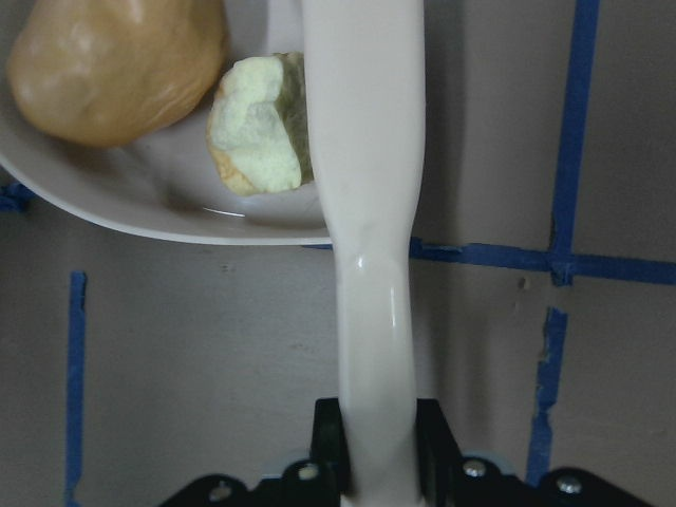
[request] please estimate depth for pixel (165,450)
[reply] Roughly 279 mm
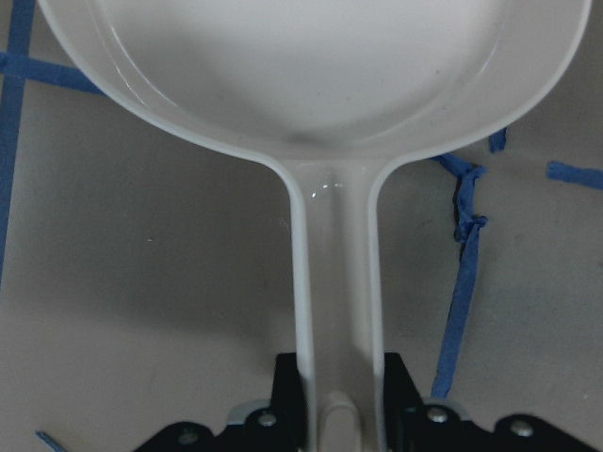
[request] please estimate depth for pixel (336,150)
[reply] Roughly 190 mm
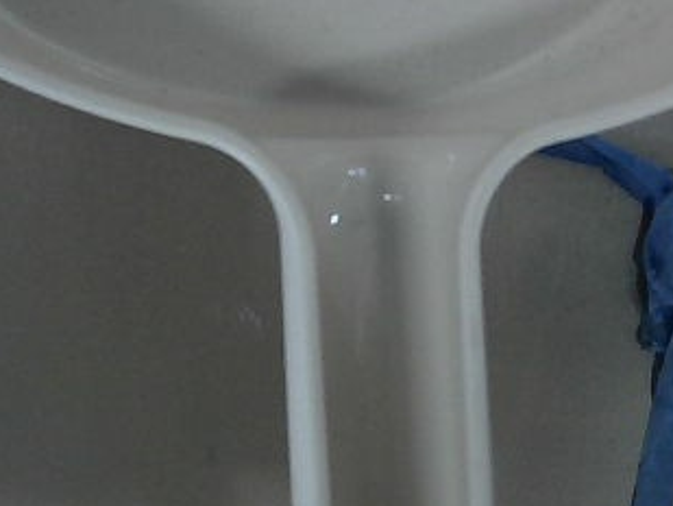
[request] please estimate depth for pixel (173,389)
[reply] Roughly 223 mm
